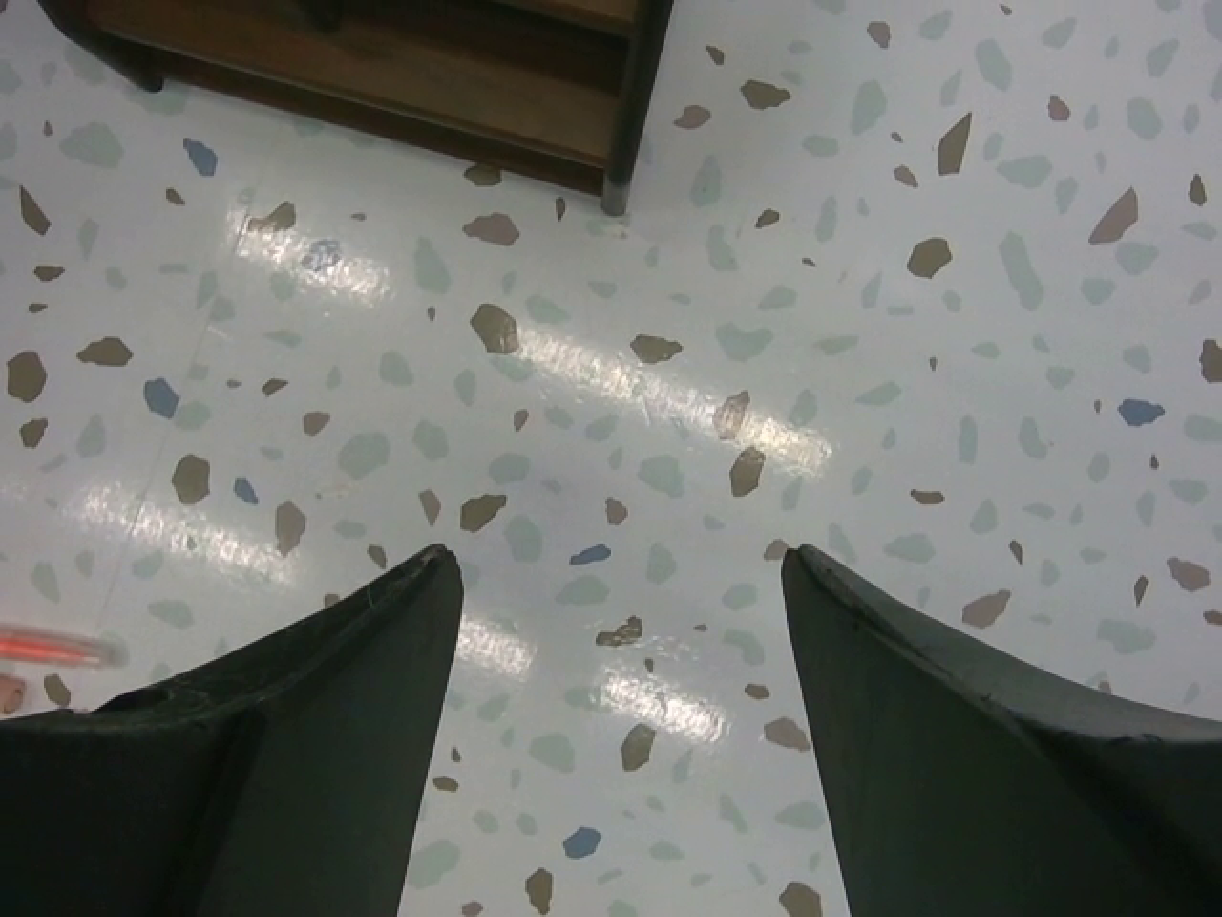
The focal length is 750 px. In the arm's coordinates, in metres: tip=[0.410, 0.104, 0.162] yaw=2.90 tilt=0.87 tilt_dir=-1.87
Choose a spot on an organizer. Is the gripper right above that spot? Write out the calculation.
Organizer: at (480, 79)
Spot straight below the gripper: (598, 514)
Gap right in the picture ≈ -0.040 m
Gap up in the picture ≈ 0.144 m
Picture right, in the arm's axes = (cos(yaw), sin(yaw)) = (cos(2.90), sin(2.90)) = (-0.971, 0.239)
Picture up, in the arm's axes = (-sin(yaw), cos(yaw)) = (-0.239, -0.971)
Move = gap right × picture right + gap up × picture up = -0.040 × (-0.971, 0.239) + 0.144 × (-0.239, -0.971) = (0.004, -0.149) m
Goal = tip + move = (0.410, 0.104) + (0.004, -0.149) = (0.414, -0.045) m
Distance to move = √(0.004² + (-0.149)²) = 0.149 m
Lined up (within 0.02 m)? 0.149 ≥ 0.02, so no
